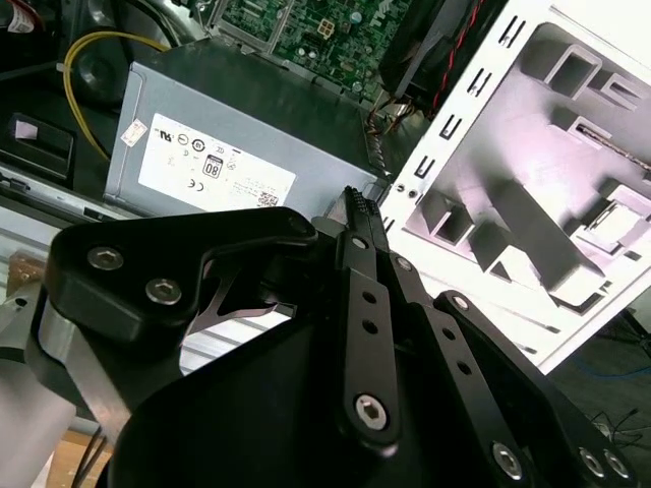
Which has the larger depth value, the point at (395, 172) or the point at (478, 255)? the point at (478, 255)
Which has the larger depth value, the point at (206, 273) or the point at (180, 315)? the point at (206, 273)
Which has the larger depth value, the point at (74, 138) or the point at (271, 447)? the point at (74, 138)
